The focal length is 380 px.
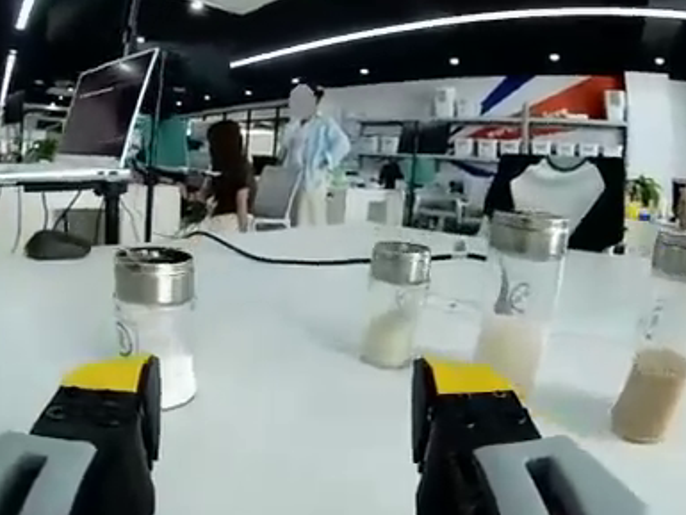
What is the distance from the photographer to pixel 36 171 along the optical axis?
439 millimetres

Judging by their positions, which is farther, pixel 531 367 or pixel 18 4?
pixel 18 4

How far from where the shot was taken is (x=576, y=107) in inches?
154.74

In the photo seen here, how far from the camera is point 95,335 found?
0.247 m

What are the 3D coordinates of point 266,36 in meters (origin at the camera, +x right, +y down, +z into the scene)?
(-0.969, -2.946, 4.356)

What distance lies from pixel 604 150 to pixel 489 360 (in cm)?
478.2

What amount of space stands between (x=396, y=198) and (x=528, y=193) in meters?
3.308

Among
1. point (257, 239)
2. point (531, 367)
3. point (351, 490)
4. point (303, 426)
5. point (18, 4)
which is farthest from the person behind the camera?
point (18, 4)

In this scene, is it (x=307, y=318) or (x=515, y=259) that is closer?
(x=515, y=259)

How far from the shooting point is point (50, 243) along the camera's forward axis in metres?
0.393

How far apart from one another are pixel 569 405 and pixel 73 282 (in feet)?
1.550

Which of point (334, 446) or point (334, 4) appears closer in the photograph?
point (334, 446)

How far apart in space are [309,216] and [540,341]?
2330 millimetres

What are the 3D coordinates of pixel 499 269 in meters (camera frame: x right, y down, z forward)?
(0.098, 0.011, 0.223)

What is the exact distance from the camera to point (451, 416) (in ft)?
0.267

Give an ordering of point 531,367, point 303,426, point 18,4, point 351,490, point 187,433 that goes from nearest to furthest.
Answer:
point 351,490 < point 187,433 < point 303,426 < point 531,367 < point 18,4

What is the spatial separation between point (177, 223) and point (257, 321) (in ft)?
6.279

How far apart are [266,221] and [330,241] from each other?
1.746 m

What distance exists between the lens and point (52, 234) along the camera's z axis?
0.404 metres

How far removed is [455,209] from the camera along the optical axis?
4.382 metres

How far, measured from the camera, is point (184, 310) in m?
0.182

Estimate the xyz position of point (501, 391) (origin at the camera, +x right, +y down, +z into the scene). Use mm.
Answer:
(42, 36, 89)

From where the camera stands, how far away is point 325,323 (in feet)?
1.141
